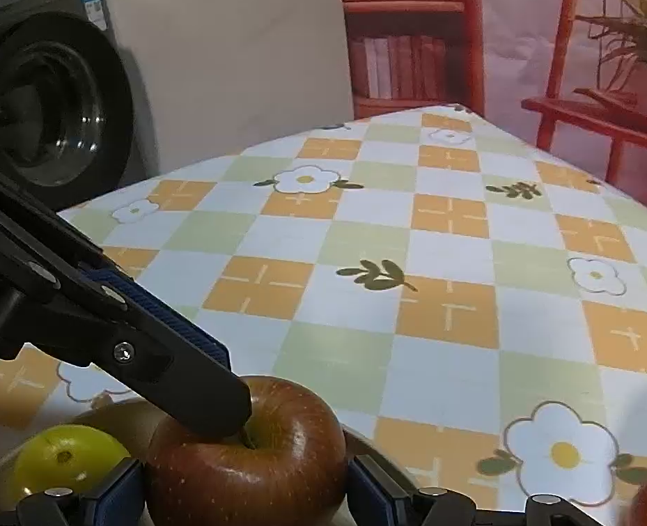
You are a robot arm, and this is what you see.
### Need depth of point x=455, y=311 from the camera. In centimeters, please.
Close to 27.5 centimeters.

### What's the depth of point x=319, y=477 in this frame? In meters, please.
Depth: 0.123 meters.

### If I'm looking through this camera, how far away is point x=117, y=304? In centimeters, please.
Its depth is about 11.0 centimeters.

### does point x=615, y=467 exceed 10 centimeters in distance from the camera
Yes.

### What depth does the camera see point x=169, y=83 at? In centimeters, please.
Close to 118.5 centimeters.

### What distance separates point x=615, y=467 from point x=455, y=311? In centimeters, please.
Around 12.0 centimeters.

